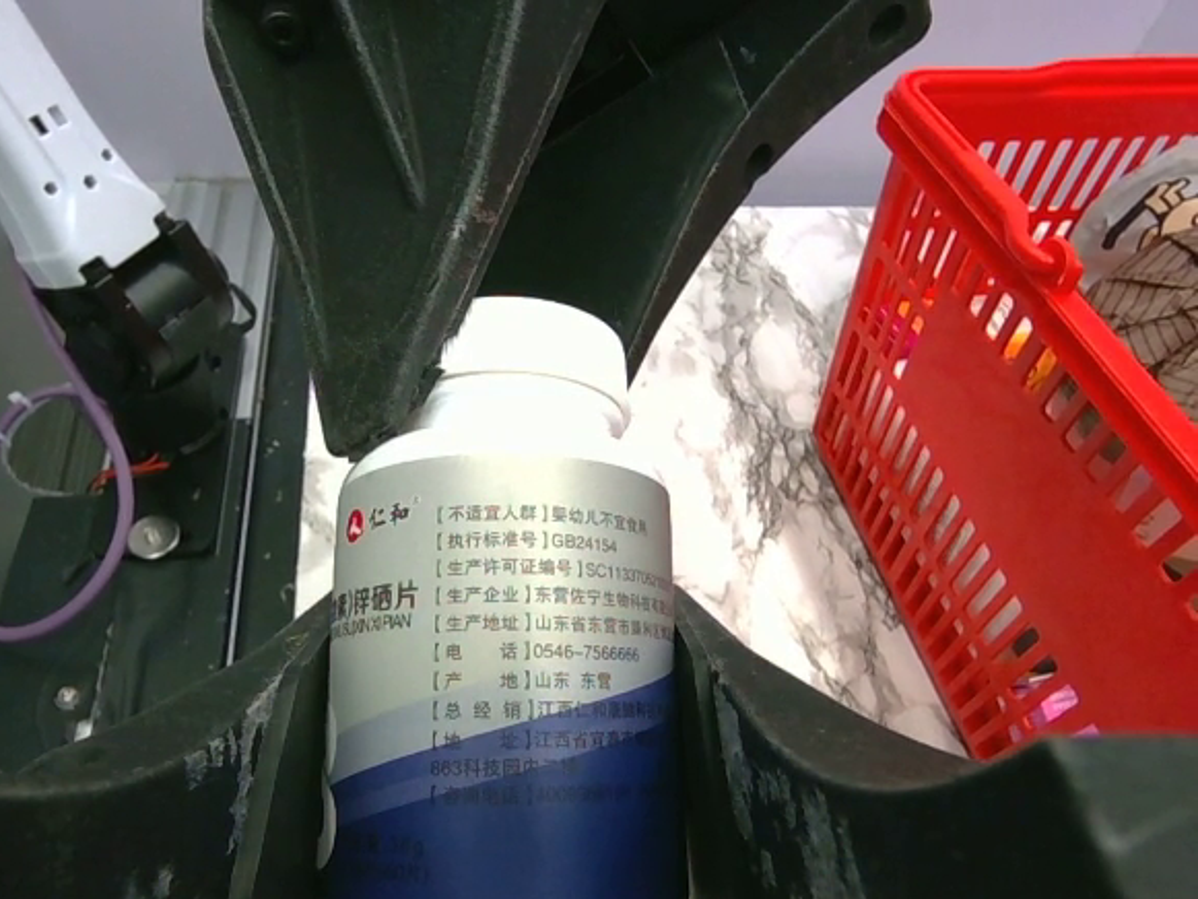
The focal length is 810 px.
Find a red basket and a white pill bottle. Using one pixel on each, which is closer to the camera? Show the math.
Red basket: at (1013, 464), depth ≈ 35.8 cm
White pill bottle: at (504, 803), depth ≈ 9.0 cm
Comparison: 9.0 < 35.8
Closer: white pill bottle
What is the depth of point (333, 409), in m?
0.116
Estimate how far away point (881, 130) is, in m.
0.395
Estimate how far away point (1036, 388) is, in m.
0.340
